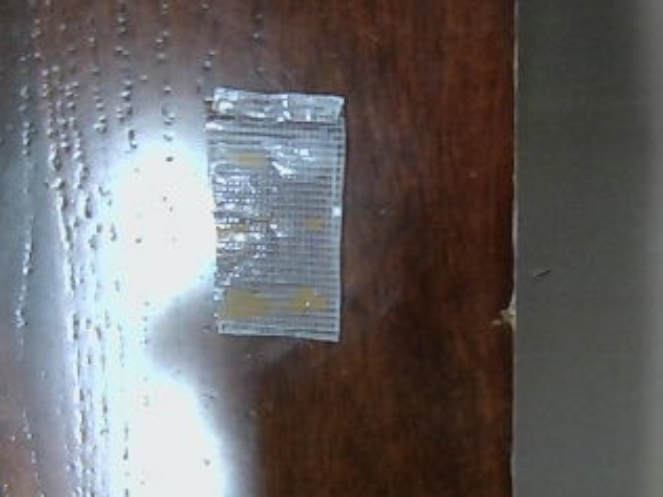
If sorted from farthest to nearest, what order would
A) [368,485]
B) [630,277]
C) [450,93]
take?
[630,277], [368,485], [450,93]

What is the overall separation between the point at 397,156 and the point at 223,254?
0.047 meters

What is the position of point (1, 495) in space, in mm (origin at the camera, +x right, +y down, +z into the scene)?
(-81, 62, 255)

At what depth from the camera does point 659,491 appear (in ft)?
1.429

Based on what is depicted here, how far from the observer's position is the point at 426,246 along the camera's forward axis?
0.754ft

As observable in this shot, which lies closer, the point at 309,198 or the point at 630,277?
the point at 309,198

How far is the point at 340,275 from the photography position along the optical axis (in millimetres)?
234

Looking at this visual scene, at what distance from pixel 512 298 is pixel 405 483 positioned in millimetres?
54

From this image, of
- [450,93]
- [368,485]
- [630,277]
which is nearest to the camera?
[450,93]

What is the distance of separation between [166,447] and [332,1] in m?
0.115

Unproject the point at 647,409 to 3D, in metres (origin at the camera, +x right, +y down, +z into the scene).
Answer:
(0.142, 0.073, 0.427)

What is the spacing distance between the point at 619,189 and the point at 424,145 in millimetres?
208

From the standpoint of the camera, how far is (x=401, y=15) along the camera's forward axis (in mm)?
221

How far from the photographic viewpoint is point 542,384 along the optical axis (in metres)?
0.430

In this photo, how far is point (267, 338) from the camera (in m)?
0.239

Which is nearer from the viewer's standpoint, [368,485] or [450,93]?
[450,93]

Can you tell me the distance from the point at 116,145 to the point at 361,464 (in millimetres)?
96

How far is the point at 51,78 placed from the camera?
235 mm

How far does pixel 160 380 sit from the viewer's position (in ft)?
0.803

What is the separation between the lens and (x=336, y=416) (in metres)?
0.241

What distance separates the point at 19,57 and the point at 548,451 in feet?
0.972

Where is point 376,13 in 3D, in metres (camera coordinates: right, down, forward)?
(0.010, -0.052, 0.222)
